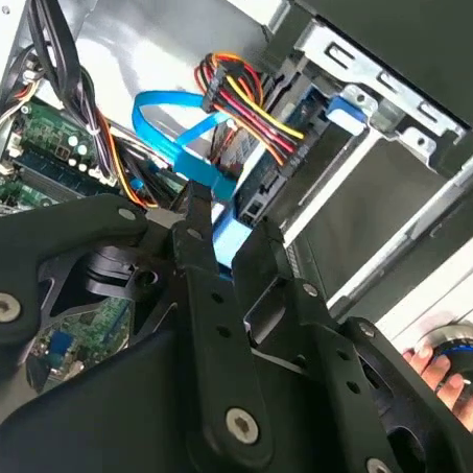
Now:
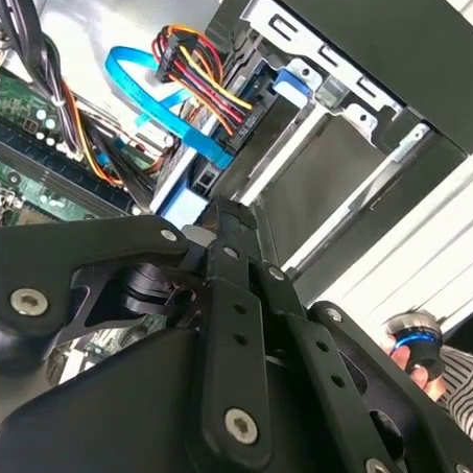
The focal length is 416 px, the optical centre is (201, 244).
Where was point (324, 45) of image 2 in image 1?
[382, 71]
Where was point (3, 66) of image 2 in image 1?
[35, 95]
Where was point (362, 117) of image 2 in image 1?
[420, 141]
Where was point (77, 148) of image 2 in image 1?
[111, 174]
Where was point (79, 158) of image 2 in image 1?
[112, 183]
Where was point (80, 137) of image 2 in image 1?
[115, 163]
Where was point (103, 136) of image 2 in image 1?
[136, 160]
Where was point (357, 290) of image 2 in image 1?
hidden
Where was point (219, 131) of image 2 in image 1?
[268, 160]
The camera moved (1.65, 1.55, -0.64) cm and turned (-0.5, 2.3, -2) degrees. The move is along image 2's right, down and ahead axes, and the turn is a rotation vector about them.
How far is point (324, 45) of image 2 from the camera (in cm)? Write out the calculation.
Match in image 1: (382, 71)
Lens distortion: small
With the camera's turn undone = (382, 71) rotated by (0.5, -2.3, 2) degrees = (369, 76)
Shift in x = 369 - 324 = 45 px
Pixels from centre = 369 - 201 = 168 px
Depth = (focal length * move right - pixels from centre * move ahead) / shift = (416 * 1.65 - 168 * (-0.64)) / 45 = (686.4 - (-107.52)) / 45 = 793.92 / 45 = 17.6 cm
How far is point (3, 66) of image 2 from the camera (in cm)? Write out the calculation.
Match in image 1: (35, 95)
Lens distortion: small
With the camera's turn undone = (35, 95) rotated by (0.5, -2.3, 2) degrees = (20, 82)
Shift in x = 20 - 3 = 17 px
Pixels from centre = 20 - 201 = -181 px
Depth = (focal length * move right - pixels from centre * move ahead) / shift = (416 * 1.65 - (-181) * (-0.64)) / 17 = (686.4 - 115.84) / 17 = 570.56 / 17 = 33.6 cm
